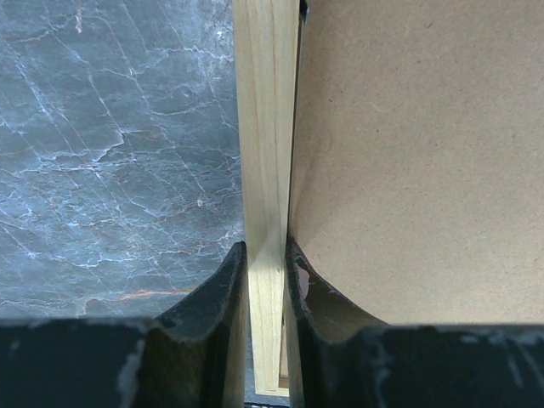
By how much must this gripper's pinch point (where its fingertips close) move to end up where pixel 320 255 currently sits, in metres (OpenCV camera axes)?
(0.022, 0.002, 0.003)

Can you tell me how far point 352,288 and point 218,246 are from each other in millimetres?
64

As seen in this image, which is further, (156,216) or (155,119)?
(156,216)

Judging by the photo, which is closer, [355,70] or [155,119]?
[355,70]

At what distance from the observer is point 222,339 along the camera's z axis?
0.060m

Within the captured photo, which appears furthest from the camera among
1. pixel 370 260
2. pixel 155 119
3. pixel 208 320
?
pixel 370 260

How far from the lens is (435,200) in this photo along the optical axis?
12.5 centimetres

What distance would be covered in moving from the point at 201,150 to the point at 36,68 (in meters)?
0.055

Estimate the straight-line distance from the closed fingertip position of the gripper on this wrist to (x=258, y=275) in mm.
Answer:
14

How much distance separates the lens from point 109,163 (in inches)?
5.31

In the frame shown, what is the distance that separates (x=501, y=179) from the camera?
0.383ft

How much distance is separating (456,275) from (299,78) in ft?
0.357

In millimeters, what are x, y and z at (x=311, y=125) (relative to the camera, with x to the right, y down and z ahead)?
(12, -23, 109)

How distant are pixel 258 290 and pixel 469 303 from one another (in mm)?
97

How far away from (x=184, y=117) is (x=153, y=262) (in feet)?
0.279

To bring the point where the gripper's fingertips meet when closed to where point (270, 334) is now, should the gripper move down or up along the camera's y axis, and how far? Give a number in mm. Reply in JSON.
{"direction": "down", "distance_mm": 48}

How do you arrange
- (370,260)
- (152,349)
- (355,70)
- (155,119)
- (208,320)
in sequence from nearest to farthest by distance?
(152,349), (208,320), (355,70), (155,119), (370,260)

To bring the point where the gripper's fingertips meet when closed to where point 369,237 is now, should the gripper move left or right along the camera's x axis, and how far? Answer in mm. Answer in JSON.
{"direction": "right", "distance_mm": 39}

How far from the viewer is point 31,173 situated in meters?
0.141

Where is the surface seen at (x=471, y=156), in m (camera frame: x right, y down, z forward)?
(0.061, -0.014, 0.112)

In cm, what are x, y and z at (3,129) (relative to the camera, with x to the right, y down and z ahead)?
(-9.4, -2.6, 12.8)

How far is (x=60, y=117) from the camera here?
0.402ft

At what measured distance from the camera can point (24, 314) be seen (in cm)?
22.5

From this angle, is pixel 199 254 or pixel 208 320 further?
pixel 199 254

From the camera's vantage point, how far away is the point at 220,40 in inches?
3.97

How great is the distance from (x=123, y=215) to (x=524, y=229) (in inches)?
6.12

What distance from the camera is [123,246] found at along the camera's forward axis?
16.9cm
